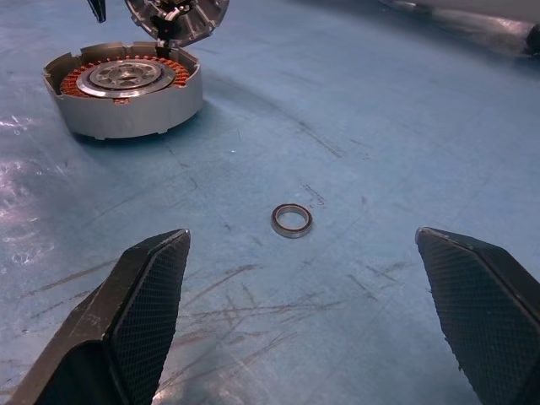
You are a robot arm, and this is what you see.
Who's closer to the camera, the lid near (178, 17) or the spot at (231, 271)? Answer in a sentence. The lid near (178, 17) and the spot at (231, 271) differ in depth, and the closer of them is the spot at (231, 271).
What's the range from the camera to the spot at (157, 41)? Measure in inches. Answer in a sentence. The depth of the spot at (157, 41) is 9.6in.
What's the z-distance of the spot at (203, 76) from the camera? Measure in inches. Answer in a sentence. The estimated depth of the spot at (203, 76) from the camera is 11.2in.
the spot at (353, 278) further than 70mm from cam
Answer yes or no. yes
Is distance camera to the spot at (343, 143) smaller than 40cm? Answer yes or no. yes
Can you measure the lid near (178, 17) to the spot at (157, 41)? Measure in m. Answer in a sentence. The real-world distance between the lid near (178, 17) and the spot at (157, 41) is approximately 0.025m.
